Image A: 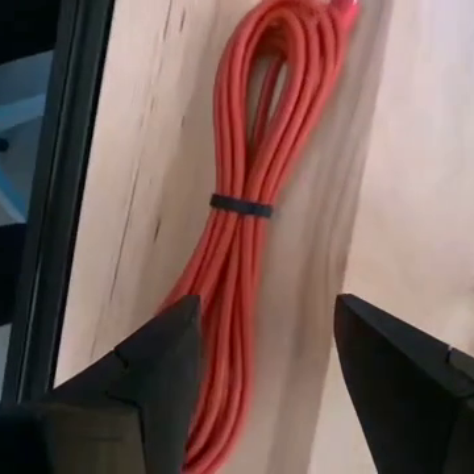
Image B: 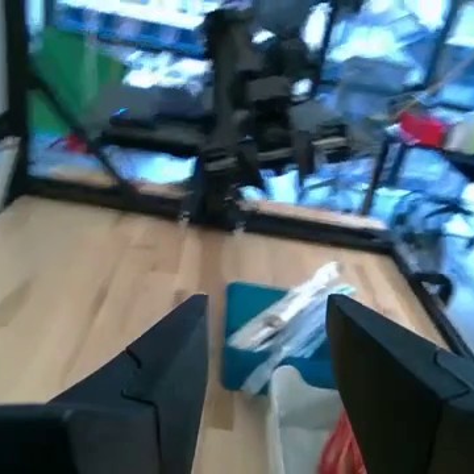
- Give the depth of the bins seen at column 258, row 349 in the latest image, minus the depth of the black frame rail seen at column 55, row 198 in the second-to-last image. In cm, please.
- 28.9 cm
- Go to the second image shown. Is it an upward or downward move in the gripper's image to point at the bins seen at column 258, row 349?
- Down
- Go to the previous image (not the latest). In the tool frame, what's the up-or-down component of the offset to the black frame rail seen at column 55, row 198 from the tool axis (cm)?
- 1.6 cm up
